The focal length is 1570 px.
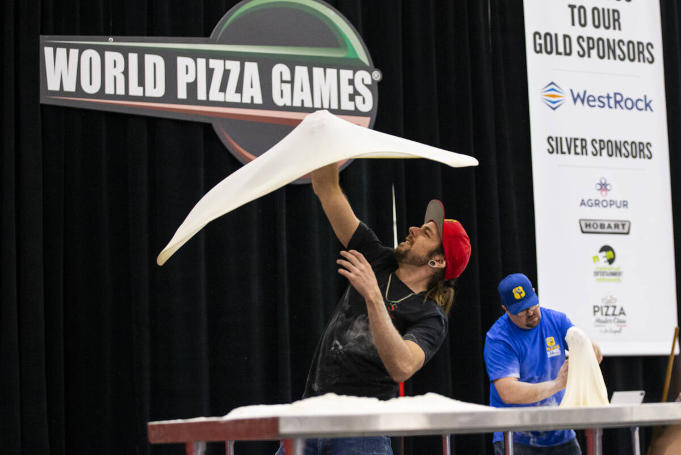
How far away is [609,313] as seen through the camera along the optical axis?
26.5 feet

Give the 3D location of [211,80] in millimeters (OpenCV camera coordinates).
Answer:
(-574, -655, 6988)

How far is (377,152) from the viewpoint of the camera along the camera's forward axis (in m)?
3.87

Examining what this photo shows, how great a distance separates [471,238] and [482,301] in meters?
0.35

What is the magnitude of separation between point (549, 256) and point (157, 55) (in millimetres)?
2354

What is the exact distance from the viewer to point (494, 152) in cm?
788

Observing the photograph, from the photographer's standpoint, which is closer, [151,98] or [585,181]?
[151,98]

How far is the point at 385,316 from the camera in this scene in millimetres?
3586

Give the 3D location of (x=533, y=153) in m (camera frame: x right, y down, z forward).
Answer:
(1.00, -0.38, 8.07)

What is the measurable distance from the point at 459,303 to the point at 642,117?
5.75ft

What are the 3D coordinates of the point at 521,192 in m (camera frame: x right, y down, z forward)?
(0.94, -0.18, 8.11)

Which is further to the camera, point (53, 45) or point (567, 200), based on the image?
point (567, 200)

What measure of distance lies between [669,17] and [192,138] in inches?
130

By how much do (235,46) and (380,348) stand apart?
3.70 m

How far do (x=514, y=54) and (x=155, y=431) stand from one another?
227 inches

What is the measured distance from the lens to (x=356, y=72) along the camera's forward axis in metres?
7.42

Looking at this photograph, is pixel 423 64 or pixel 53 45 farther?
pixel 423 64

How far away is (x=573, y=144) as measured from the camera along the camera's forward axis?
8187 mm

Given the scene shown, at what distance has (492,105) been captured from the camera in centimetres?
800

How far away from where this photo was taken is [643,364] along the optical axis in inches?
327

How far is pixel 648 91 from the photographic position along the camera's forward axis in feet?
28.3
